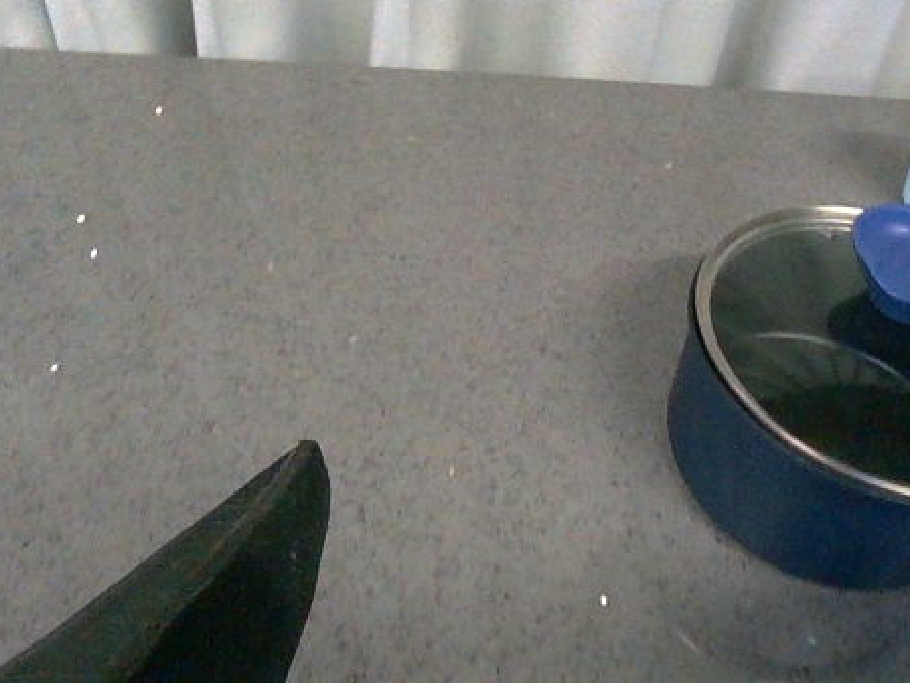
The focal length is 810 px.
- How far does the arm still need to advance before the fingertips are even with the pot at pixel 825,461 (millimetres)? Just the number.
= 149
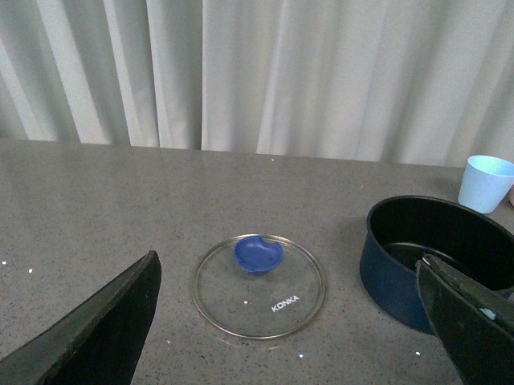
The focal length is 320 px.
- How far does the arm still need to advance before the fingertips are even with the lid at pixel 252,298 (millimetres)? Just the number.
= 197
